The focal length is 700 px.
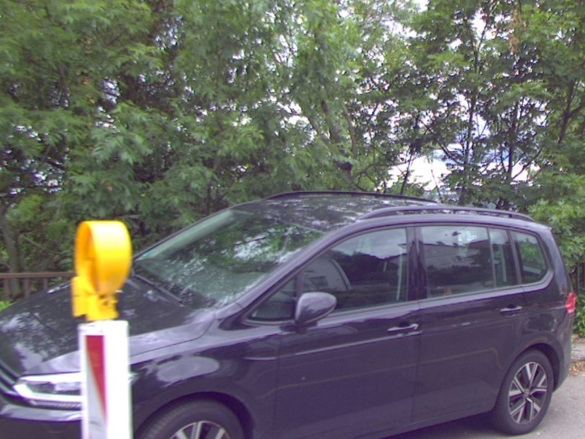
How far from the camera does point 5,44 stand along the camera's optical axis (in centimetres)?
587

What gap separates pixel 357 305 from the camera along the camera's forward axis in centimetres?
400

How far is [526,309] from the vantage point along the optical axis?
5.04 metres

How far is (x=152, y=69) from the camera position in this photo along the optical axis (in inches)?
234

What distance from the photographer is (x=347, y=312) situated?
418cm

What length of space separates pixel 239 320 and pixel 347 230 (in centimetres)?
87

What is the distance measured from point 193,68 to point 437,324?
3.31 m

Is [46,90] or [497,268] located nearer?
[497,268]

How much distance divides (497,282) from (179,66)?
3.42 meters

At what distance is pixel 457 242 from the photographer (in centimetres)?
642

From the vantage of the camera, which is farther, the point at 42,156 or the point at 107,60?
the point at 42,156

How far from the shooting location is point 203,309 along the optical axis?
3.84m

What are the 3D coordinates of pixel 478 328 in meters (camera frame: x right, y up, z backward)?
(1.28, -0.72, -4.70)

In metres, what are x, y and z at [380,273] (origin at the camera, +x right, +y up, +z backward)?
(0.63, -0.37, -4.92)

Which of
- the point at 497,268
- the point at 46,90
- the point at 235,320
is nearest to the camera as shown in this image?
the point at 235,320

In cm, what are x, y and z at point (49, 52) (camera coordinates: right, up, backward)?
(-200, 133, -610)

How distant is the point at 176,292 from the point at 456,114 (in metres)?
9.42

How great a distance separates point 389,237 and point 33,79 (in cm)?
633

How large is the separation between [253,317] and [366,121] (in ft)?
27.0

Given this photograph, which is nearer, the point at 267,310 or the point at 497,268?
the point at 267,310

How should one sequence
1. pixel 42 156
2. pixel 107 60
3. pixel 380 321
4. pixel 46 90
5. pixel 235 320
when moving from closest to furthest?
pixel 235 320 → pixel 380 321 → pixel 107 60 → pixel 42 156 → pixel 46 90

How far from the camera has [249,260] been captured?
553cm

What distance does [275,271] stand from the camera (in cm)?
394
